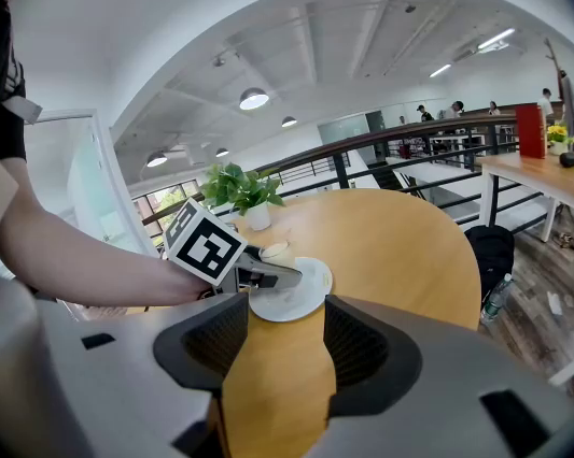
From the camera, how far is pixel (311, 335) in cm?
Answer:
19 centimetres from the camera.
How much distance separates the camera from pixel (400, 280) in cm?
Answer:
22 centimetres, roughly.
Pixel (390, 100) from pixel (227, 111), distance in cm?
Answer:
Roughly 577 centimetres in a straight line.
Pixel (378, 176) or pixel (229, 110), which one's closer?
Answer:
Pixel (229, 110) is nearer the lens.
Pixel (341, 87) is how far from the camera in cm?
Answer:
I'd estimate 427 centimetres.
